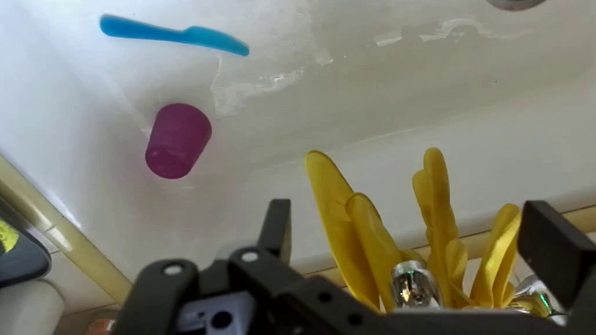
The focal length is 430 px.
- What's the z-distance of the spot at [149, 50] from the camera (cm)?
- about 54.4cm
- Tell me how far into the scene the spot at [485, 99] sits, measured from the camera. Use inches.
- about 22.6in
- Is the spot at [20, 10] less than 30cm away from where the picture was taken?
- nope
